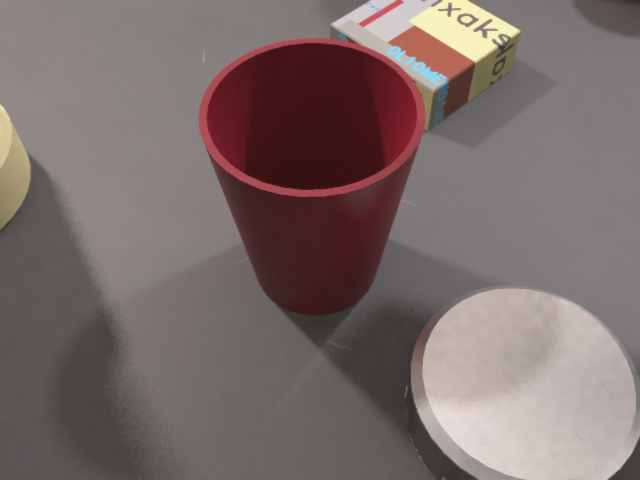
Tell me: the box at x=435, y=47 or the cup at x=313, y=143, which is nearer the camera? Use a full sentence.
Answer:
From the camera's viewpoint, the closer of the box at x=435, y=47 and the cup at x=313, y=143 is the cup.
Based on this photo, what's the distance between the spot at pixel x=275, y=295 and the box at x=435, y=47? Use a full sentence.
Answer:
Taking depth into account, the spot at pixel x=275, y=295 and the box at x=435, y=47 are 16.7cm apart.
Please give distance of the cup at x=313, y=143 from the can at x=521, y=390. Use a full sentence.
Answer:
A straight line from the cup at x=313, y=143 to the can at x=521, y=390 would be 13.6cm long.
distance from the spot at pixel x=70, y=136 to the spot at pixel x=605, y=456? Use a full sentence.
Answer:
The Euclidean distance from the spot at pixel x=70, y=136 to the spot at pixel x=605, y=456 measures 30.3cm.
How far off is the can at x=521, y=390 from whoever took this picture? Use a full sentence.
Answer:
The can at x=521, y=390 lies at roughly 26.1cm from the camera.
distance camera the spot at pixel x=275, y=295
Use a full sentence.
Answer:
The spot at pixel x=275, y=295 is at a depth of 31.6cm.
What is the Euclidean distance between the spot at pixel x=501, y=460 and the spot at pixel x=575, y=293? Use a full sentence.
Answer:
The distance of the spot at pixel x=501, y=460 from the spot at pixel x=575, y=293 is about 11.0cm.
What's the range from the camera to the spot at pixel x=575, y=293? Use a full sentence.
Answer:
The estimated depth of the spot at pixel x=575, y=293 from the camera is 32.6cm.
